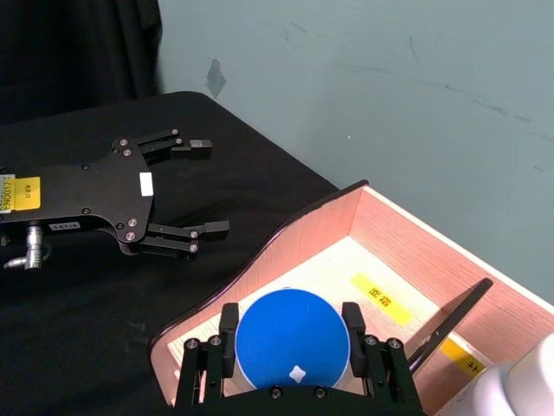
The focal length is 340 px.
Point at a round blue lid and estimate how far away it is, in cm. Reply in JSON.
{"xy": [292, 341], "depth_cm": 13.6}
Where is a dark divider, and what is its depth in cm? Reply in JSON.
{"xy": [446, 325], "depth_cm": 18.1}
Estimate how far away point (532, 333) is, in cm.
20.1
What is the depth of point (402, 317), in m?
0.240
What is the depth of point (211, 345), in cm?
13.6
